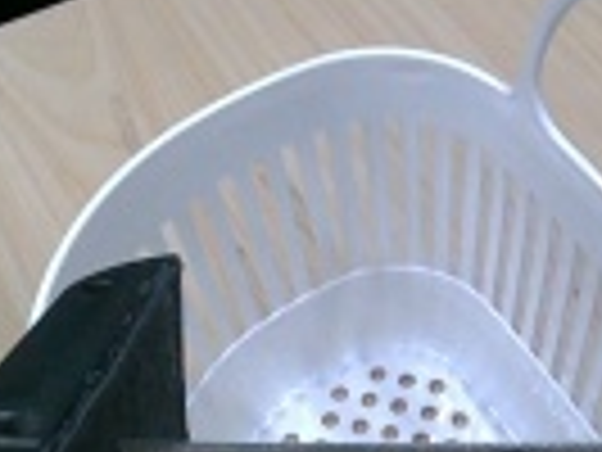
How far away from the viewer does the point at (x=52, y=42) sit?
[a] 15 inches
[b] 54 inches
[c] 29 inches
a
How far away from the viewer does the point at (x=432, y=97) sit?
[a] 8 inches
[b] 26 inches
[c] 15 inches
a
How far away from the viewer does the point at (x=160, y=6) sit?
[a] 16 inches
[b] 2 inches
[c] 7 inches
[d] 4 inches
a
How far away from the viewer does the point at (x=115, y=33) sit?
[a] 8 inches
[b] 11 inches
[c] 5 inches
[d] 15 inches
d
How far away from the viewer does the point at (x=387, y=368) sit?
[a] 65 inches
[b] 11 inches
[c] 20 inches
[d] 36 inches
b
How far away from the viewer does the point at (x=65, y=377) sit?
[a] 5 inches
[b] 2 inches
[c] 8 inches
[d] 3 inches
d
